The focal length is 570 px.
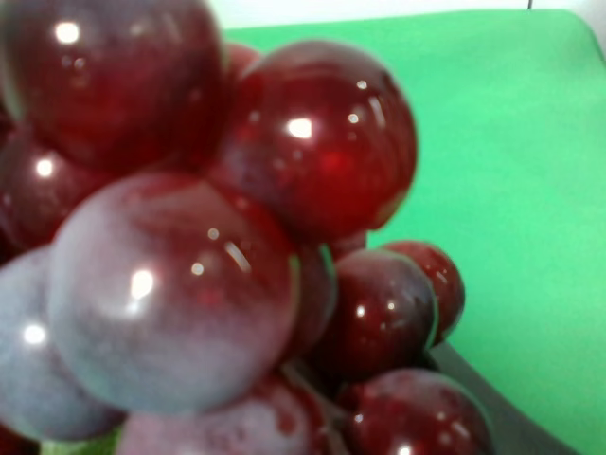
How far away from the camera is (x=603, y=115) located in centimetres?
43.4

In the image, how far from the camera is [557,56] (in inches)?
19.36

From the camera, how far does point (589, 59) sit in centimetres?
48.6

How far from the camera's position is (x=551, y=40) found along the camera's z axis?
509 mm
